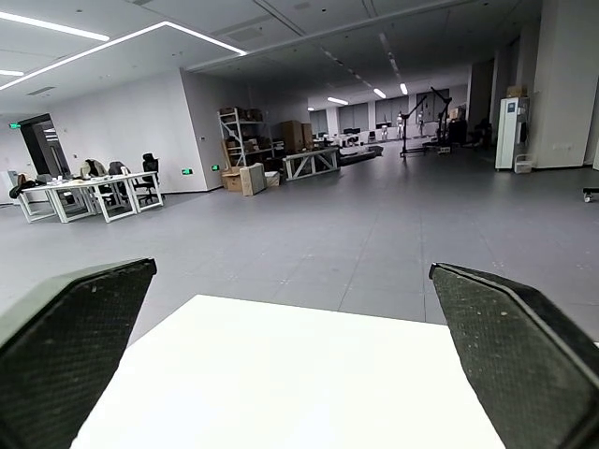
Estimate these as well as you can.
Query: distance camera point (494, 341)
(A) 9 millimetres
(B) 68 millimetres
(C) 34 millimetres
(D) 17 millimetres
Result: B
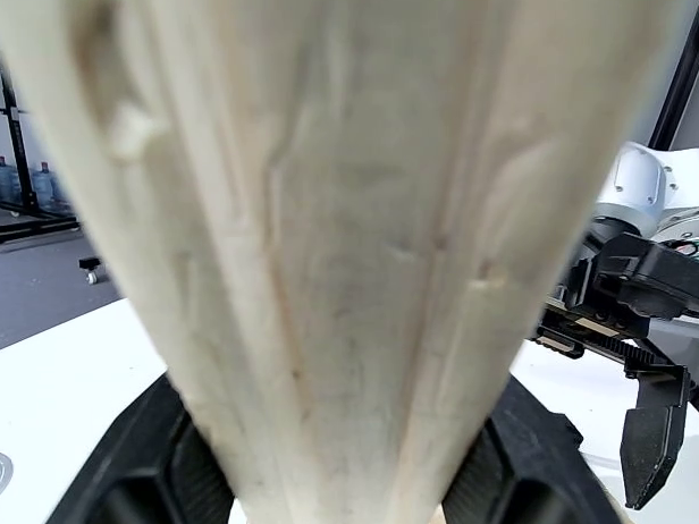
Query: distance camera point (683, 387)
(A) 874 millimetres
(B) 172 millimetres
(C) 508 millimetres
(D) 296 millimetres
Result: B
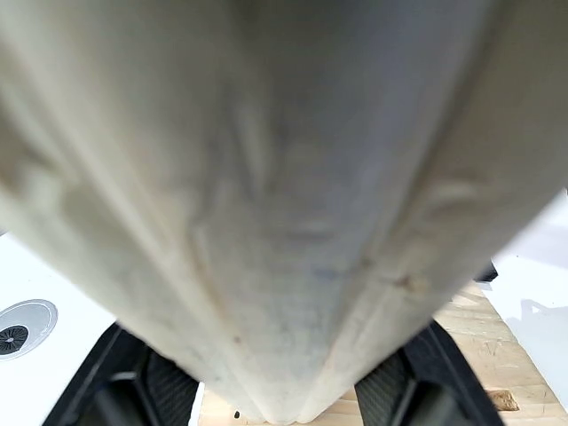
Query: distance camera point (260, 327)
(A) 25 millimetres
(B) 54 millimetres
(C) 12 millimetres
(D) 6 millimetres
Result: B
